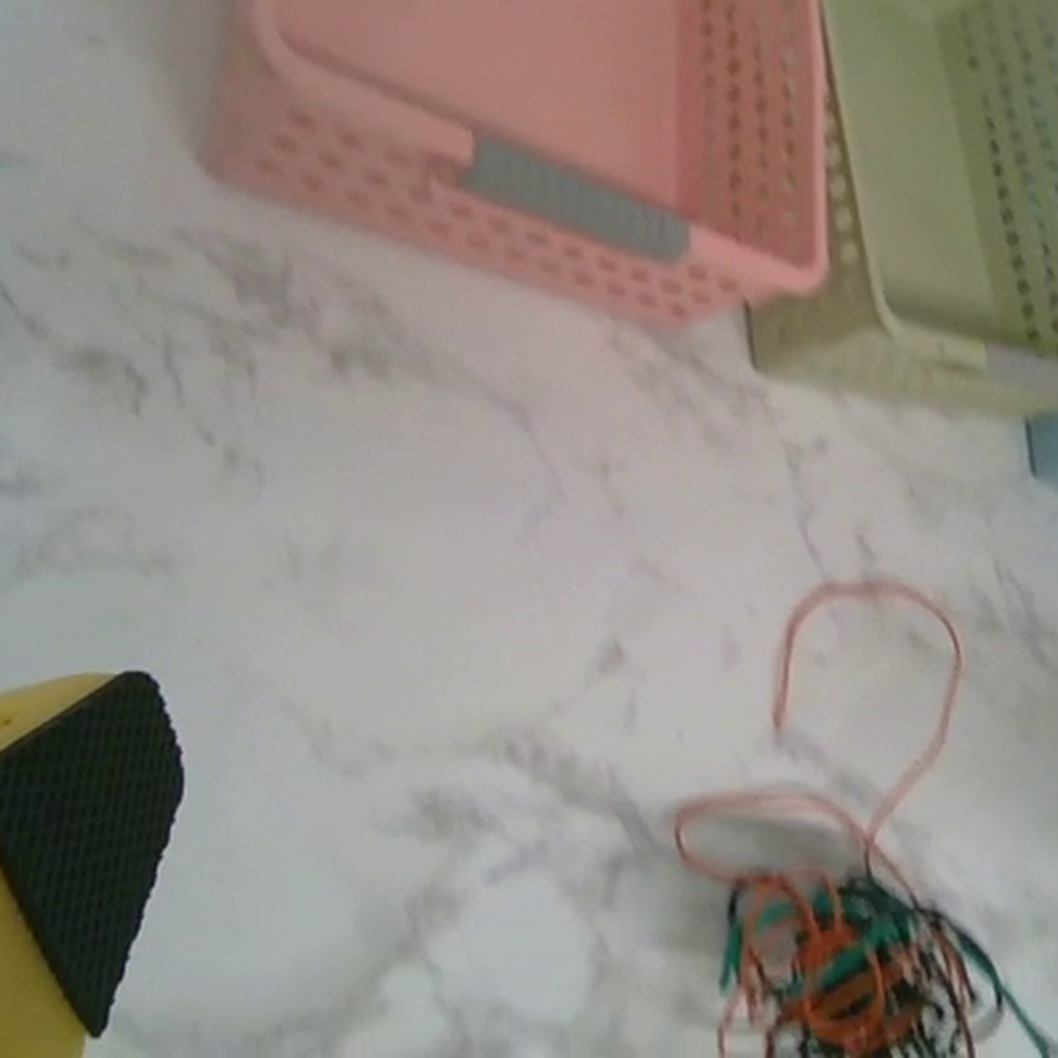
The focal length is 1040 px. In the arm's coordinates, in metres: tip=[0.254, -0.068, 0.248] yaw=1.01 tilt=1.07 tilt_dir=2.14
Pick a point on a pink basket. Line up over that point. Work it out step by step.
Pink basket: pixel (529, 38)
Spot straight below the gripper: (119, 808)
Offset right in the picture ~ 0.091 m
Offset up in the picture ~ 0.306 m
Picture right, in the arm's axes = (cos(yaw), sin(yaw)) = (cos(1.01), sin(1.01)) = (0.532, 0.847)
Picture up, in the arm's axes = (-sin(yaw), cos(yaw)) = (-0.847, 0.532)
Move = offset right * picture right + offset up * picture up = 0.091 * (0.532, 0.847) + 0.306 * (-0.847, 0.532) = (-0.211, 0.240) m
Goal = tip + move = (0.254, -0.068) + (-0.211, 0.240) = (0.043, 0.172) m
Length of the move = sqrt((-0.211)**2 + 0.240**2) = 0.320 m
Lined up before moving (within 0.02 m)? 0.320 >= 0.02, so no
